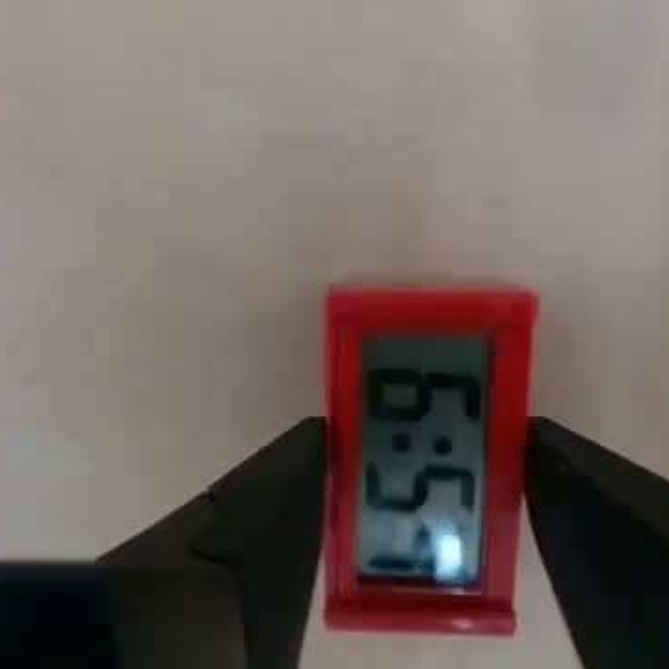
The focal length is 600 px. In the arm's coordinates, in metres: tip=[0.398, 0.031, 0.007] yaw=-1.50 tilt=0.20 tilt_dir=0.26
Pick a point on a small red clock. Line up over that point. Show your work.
Small red clock: pixel (430, 450)
Where the gripper would land: (423, 438)
Error right in the image ≈ 0.001 m
Error up in the image ≈ 0.001 m
Image right, in the arm's axes = (cos(yaw), sin(yaw)) = (cos(-1.50), sin(-1.50)) = (0.071, -0.997)
Image up, in the arm's axes = (-sin(yaw), cos(yaw)) = (0.997, 0.071)
Move = error right · image right + error up · image up = 0.001 · (0.071, -0.997) + 0.001 · (0.997, 0.071) = (0.001, -0.001) m
New position = tip + move = (0.398, 0.031) + (0.001, -0.001) = (0.399, 0.030) m
Distance to move = √(0.001² + (-0.001)²) = 0.001 m
Lined up to begin with (within 0.02 m)? 0.001 < 0.02, so yes
